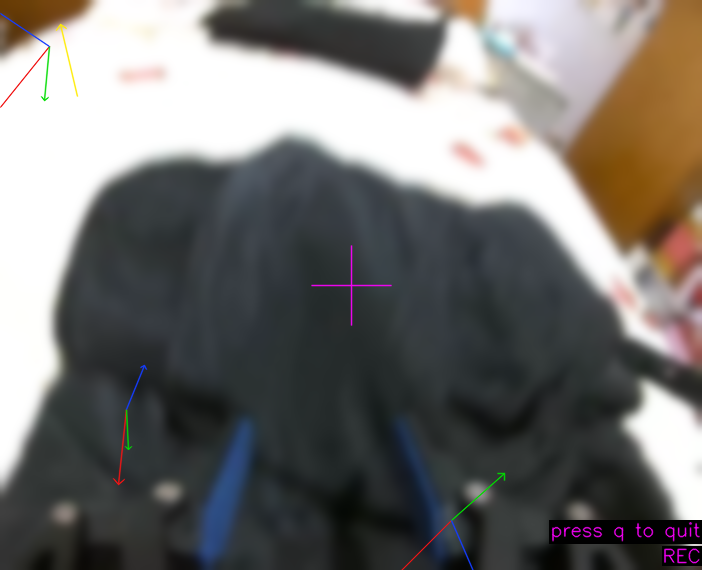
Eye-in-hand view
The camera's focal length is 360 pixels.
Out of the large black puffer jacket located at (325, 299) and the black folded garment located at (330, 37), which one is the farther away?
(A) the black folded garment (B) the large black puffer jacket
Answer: (A)
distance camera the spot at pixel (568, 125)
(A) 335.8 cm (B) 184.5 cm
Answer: (B)
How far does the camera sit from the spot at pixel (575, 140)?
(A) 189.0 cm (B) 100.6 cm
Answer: (A)
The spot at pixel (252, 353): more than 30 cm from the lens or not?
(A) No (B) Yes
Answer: (A)
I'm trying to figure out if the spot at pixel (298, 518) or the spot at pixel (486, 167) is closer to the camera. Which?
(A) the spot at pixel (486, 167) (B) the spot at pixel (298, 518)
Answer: (B)
